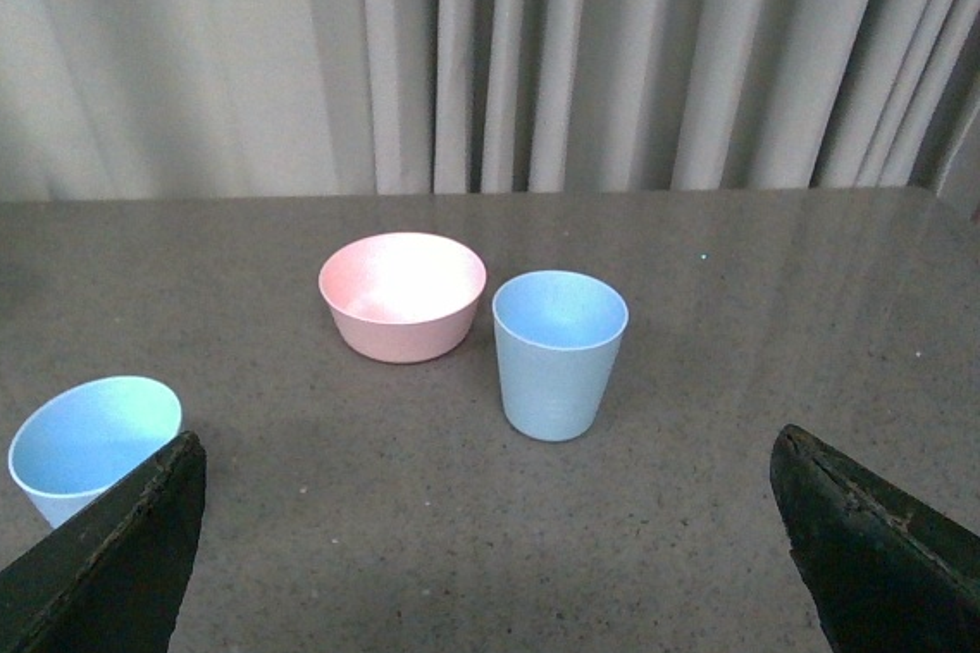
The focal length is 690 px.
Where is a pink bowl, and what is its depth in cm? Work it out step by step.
Location: (400, 290)
Endpoints: (324, 298), (477, 298)
Apparent size = 477 − 324 = 153 px
Real size ≈ 11.3 cm
Depth = focal length × real size / apparent size = 690 × 11.3 / 153 = 51.0 cm
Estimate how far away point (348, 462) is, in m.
0.41
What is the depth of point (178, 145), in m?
0.71
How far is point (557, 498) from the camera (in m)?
0.39
